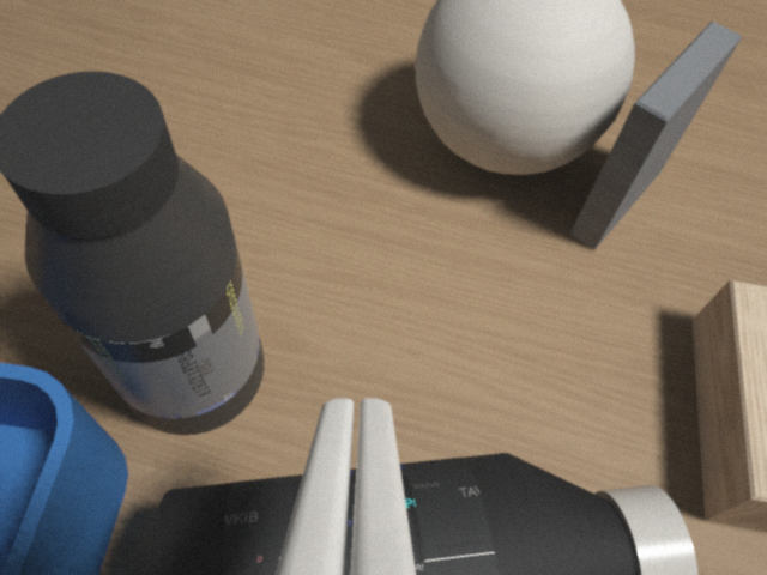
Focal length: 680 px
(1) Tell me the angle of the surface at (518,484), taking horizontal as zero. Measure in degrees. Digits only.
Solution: 32
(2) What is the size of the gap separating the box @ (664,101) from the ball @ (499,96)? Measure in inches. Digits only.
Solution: 0.3
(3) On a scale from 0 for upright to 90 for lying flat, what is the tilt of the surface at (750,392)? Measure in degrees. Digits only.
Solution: 88
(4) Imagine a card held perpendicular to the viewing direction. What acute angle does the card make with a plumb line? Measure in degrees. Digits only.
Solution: 59
